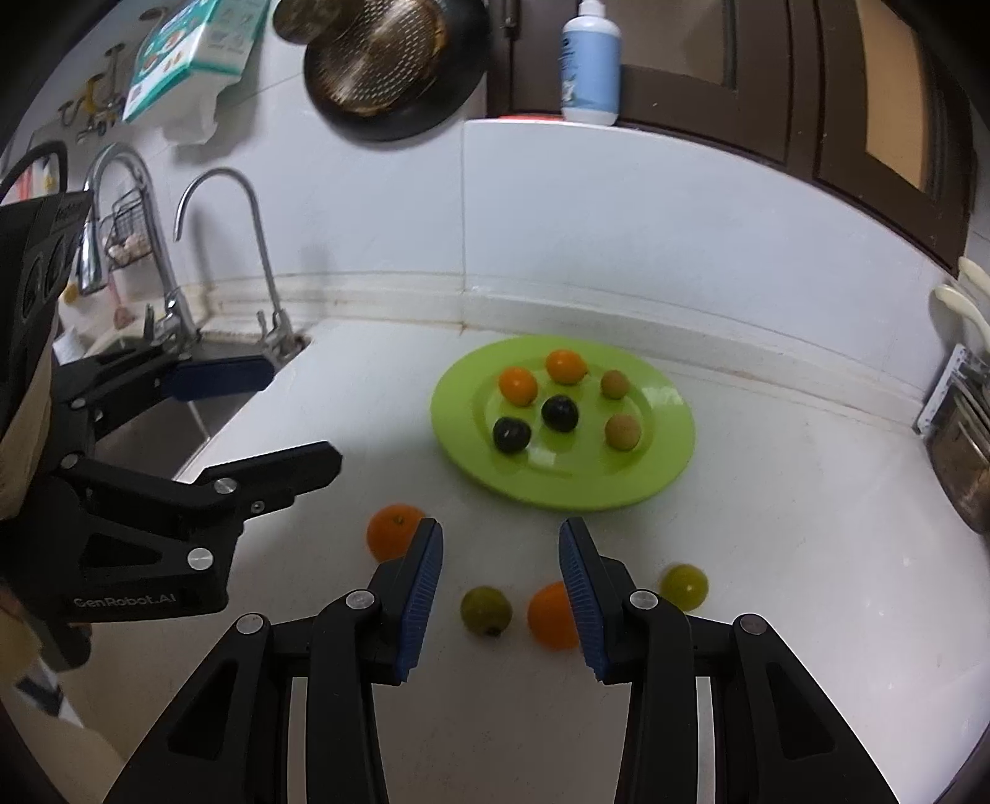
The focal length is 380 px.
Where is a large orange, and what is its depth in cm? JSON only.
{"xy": [551, 621], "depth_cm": 16.6}
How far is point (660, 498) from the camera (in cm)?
26.0
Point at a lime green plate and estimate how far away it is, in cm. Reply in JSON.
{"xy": [565, 470], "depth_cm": 27.5}
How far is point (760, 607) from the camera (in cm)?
18.7
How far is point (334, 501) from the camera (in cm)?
25.4
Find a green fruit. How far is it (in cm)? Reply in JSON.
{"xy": [486, 612], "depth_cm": 17.6}
